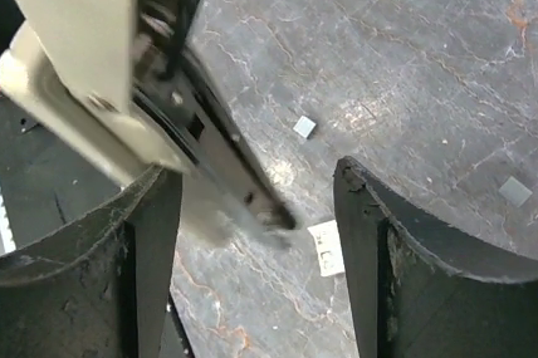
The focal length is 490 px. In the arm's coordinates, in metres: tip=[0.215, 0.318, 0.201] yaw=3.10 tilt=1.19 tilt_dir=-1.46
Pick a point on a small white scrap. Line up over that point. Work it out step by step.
Small white scrap: pixel (324, 233)
Where the gripper would land: (361, 209)
Offset right in the image ≈ -0.020 m
Offset up in the image ≈ -0.015 m
Image right, in the arm's axes = (cos(yaw), sin(yaw)) = (cos(3.10), sin(3.10)) = (-0.999, 0.042)
Image up, in the arm's axes = (-sin(yaw), cos(yaw)) = (-0.042, -0.999)
Move = offset right * image right + offset up * image up = -0.020 * (-0.999, 0.042) + (-0.015) * (-0.042, -0.999) = (0.021, 0.014) m
Target = tip + move = (0.215, 0.318) + (0.021, 0.014) = (0.236, 0.332) m
Length of the move = sqrt(0.021^2 + 0.014^2) = 0.025 m
Lined up already (within 0.02 m)? 0.025 >= 0.02, so no
